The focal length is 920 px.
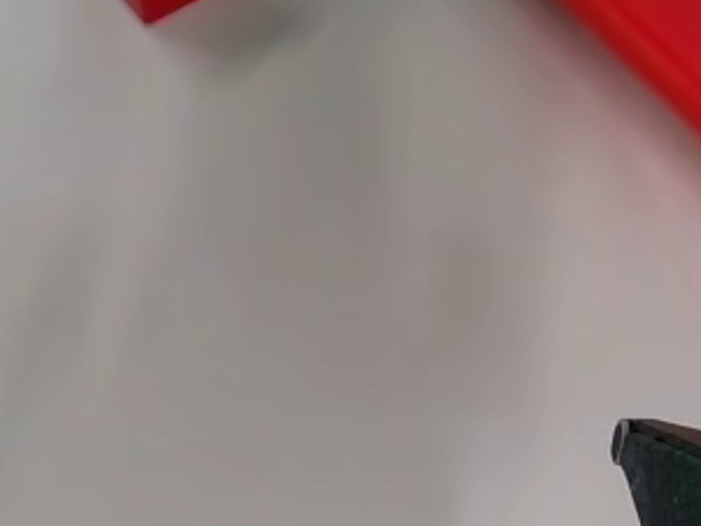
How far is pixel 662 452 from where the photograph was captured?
0.314 ft

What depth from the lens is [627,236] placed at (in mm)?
226

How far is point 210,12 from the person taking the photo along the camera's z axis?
0.26 metres

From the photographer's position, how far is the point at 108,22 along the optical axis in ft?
0.83

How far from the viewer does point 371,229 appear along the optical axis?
0.22 meters

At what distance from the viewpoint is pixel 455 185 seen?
0.23 metres

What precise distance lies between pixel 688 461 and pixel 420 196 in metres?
0.14

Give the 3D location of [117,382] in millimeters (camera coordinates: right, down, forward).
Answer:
(-52, 27, 202)

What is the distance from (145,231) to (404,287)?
0.06m

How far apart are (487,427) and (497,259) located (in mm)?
42

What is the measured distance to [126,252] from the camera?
21.9cm

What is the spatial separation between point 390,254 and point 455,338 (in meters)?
0.03

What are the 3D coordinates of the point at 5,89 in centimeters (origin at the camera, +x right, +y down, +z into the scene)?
(-9.1, -4.6, 24.2)

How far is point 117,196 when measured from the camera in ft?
0.74

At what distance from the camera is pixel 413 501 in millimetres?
190

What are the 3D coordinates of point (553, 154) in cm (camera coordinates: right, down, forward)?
(4.9, -2.6, 23.7)

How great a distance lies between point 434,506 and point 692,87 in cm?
10.9
